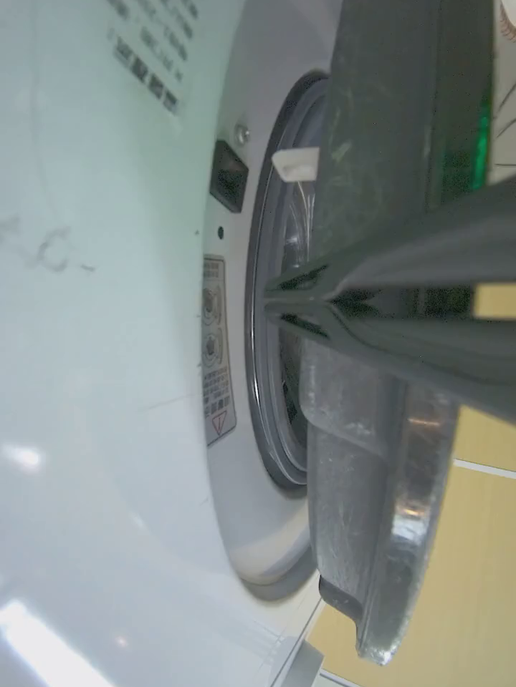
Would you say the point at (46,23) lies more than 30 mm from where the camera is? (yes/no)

Yes

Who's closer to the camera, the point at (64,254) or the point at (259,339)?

The point at (64,254)

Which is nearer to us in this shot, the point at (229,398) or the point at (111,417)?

The point at (111,417)

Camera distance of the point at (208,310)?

136 mm

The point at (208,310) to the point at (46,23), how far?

95 mm

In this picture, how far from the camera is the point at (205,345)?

139 mm

